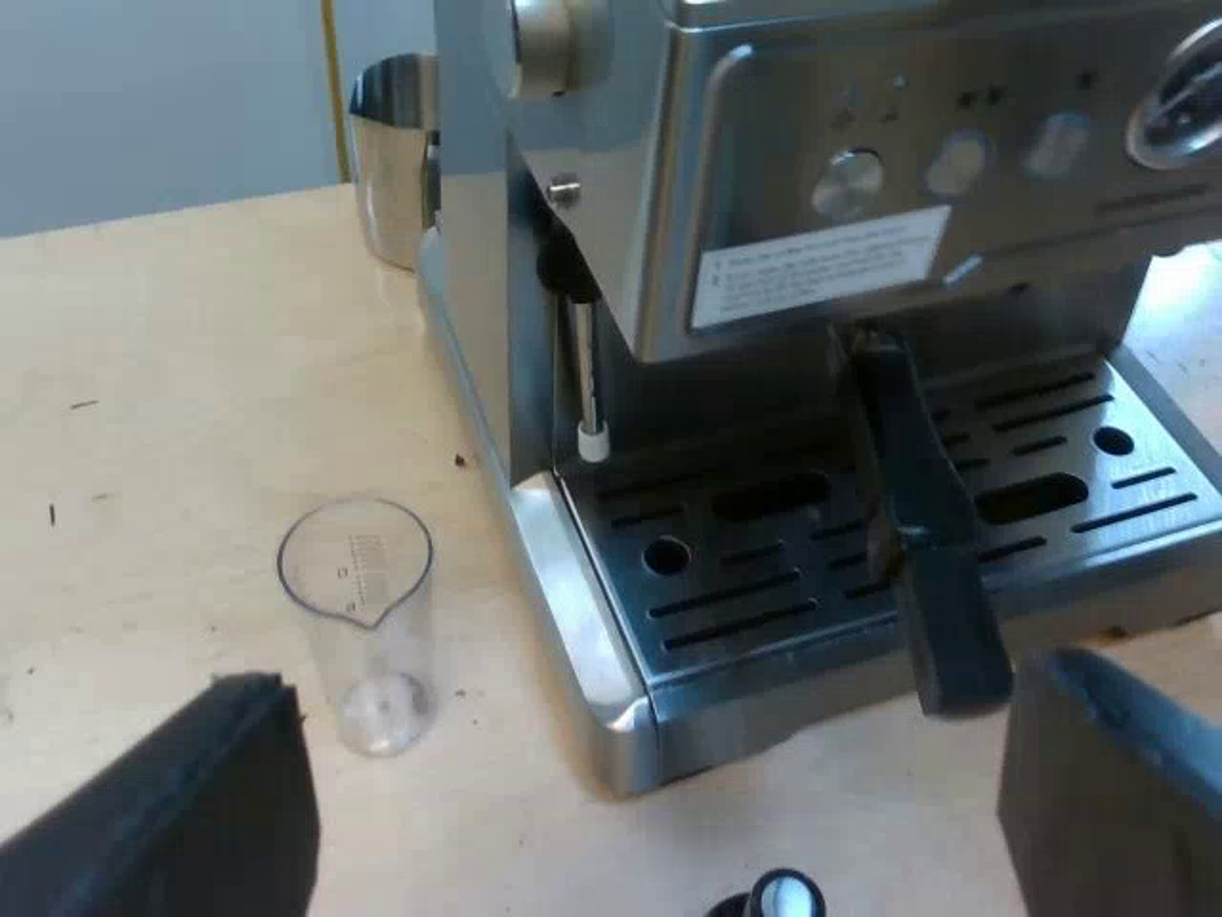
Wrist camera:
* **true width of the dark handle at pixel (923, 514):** 2.8 cm
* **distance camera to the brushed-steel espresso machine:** 29.5 cm
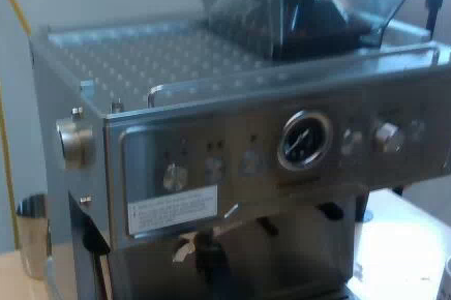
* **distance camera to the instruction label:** 45.0 cm
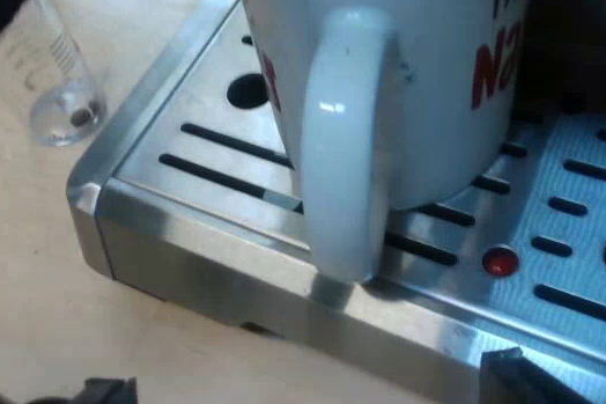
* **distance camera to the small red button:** 22.3 cm
